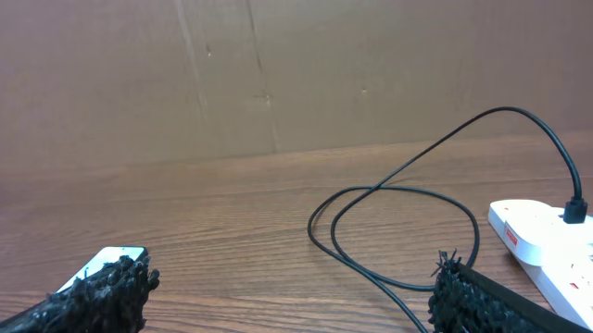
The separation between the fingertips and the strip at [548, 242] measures 27.4 cm.
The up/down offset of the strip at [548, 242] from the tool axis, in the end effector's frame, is 9.6 cm down.
